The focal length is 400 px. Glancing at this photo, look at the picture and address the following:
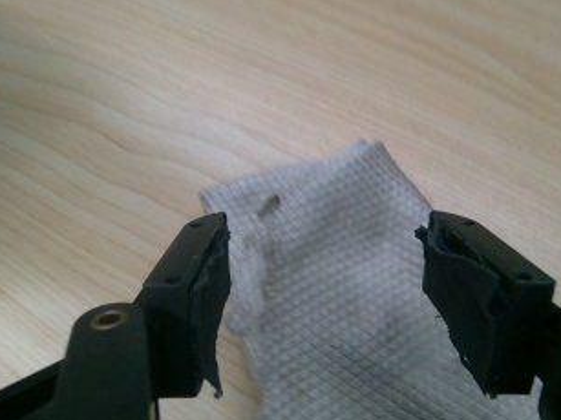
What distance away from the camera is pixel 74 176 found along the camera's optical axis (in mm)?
164

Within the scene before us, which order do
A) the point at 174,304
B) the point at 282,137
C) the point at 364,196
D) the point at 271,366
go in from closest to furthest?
the point at 174,304, the point at 271,366, the point at 364,196, the point at 282,137

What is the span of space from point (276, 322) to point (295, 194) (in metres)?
0.048

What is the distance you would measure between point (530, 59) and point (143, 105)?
178 millimetres

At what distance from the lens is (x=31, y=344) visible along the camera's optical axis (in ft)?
0.456

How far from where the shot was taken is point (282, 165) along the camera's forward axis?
0.163m

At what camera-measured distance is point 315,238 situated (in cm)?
13.6

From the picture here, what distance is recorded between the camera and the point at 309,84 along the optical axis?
0.178m

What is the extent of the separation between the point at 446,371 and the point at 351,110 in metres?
0.109

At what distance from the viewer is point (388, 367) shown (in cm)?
11.1

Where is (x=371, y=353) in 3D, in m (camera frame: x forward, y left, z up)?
(0.113, -0.026, -0.041)

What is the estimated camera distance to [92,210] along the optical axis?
158mm

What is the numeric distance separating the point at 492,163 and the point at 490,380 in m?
0.112

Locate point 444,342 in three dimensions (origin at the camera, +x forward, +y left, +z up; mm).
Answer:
(117, -49, -40)

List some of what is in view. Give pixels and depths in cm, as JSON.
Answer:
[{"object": "waffle-textured cloth", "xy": [337, 294], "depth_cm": 12.6}]

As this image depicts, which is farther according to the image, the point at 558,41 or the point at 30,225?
the point at 558,41

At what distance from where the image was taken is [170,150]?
16.7cm

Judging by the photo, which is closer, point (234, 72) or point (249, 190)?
point (249, 190)
